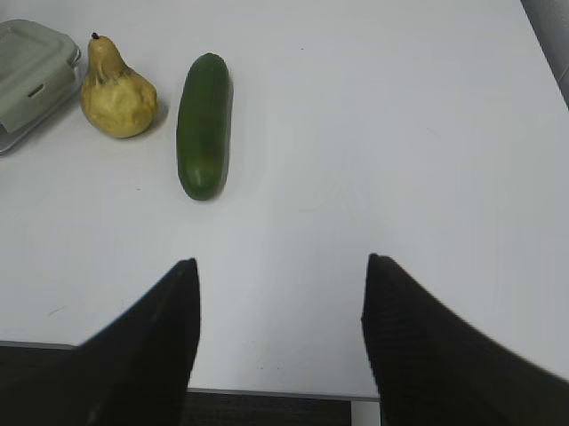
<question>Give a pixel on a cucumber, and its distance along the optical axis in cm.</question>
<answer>column 204, row 125, 38.9 cm</answer>
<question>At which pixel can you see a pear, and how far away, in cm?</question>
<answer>column 116, row 94, 38.6 cm</answer>
